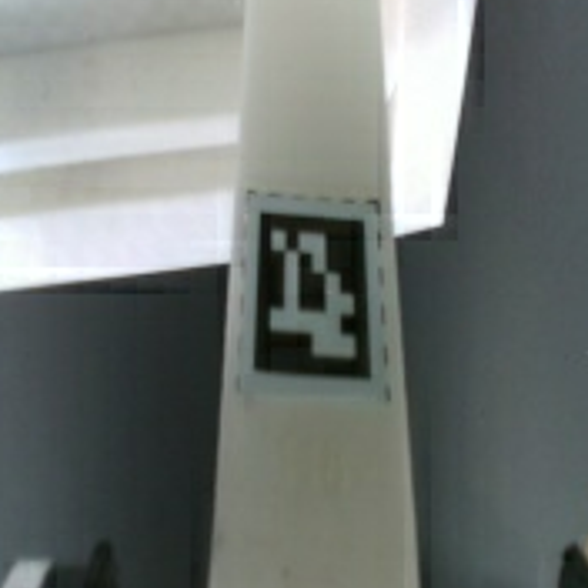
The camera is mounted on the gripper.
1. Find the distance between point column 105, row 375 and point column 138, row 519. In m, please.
0.088 meters
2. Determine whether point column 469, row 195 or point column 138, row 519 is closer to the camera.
point column 469, row 195
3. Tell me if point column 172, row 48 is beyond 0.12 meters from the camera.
yes
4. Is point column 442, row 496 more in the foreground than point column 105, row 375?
no
